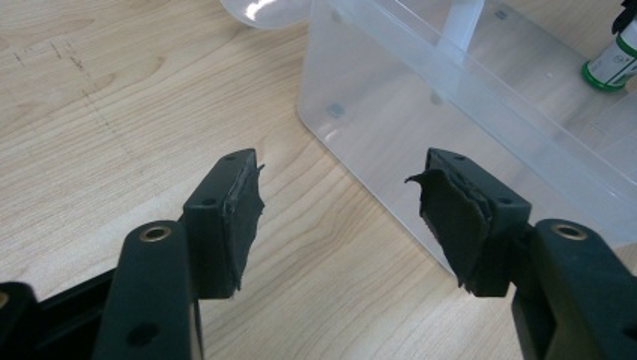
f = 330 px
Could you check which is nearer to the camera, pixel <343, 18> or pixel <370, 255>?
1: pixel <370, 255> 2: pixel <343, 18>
2: pixel <343, 18>
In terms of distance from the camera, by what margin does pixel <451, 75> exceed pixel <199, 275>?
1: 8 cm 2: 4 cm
2: 4 cm
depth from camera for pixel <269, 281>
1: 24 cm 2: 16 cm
2: 16 cm
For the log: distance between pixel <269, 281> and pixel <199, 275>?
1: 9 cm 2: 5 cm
1: 9 cm
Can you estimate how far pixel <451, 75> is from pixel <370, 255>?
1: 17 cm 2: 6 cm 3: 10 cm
3: 10 cm
